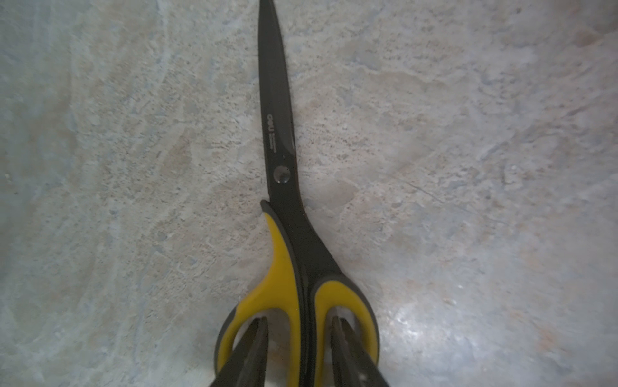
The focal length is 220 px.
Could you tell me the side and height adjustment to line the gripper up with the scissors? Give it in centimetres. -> right by 0.1, up by 1.9
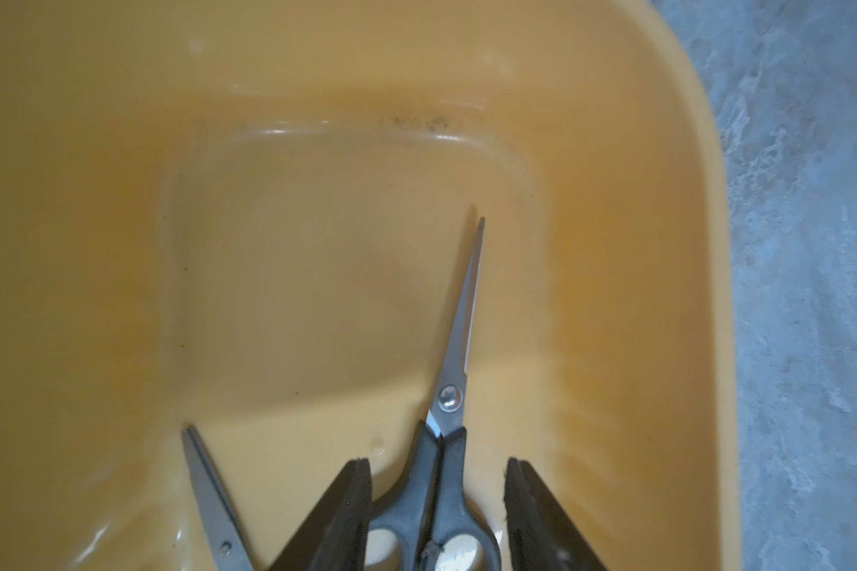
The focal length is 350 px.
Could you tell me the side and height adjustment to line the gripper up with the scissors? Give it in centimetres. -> left by 0.8, down by 3.5
